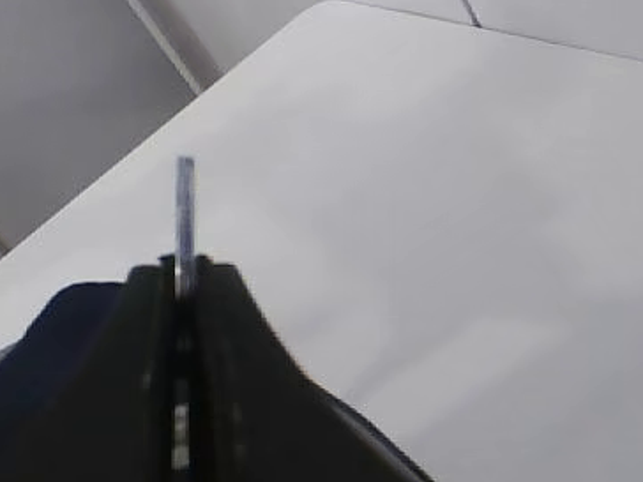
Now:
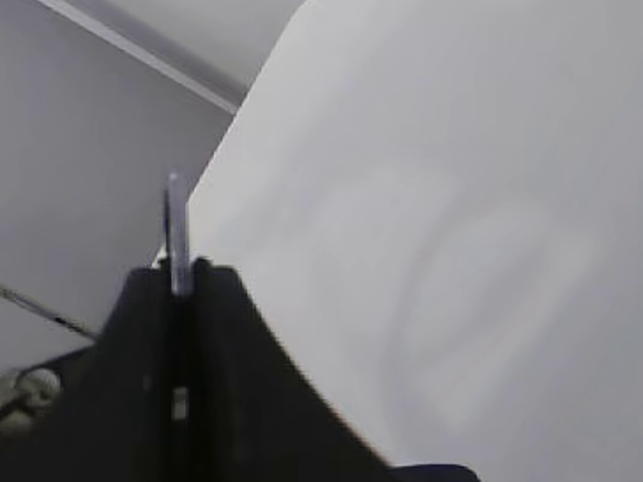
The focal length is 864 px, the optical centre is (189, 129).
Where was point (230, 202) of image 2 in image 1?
[201, 156]
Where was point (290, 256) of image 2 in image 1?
[263, 231]
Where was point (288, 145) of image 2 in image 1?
[278, 129]
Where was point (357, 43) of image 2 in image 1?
[374, 64]
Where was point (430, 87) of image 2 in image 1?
[446, 135]
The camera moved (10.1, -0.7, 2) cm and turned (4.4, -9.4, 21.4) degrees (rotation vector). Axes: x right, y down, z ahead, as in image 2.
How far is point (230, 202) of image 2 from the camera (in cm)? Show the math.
Same point in image 1: (201, 156)
Lens distortion: small
Corrected for the turn = (201, 156) rotated by (-4.4, 9.4, -21.4) degrees = (363, 189)
Shift in x = 363 - 230 = 133 px
Pixels from centre = 363 - 189 = 174 px
Depth = (focal length * move right - pixels from centre * move ahead) / shift = (864 * 10.1 - 174 * 2) / 133 = (8726.4 - 348) / 133 = 8378.4 / 133 = 63.0 cm
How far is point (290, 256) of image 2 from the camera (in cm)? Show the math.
Same point in image 1: (263, 231)
Lens distortion: small
Corrected for the turn = (263, 231) rotated by (-4.4, 9.4, -21.4) degrees = (454, 239)
Shift in x = 454 - 290 = 164 px
Pixels from centre = 454 - 189 = 265 px
Depth = (focal length * move right - pixels from centre * move ahead) / shift = (864 * 10.1 - 265 * 2) / 164 = (8726.4 - 530) / 164 = 8196.4 / 164 = 50.0 cm
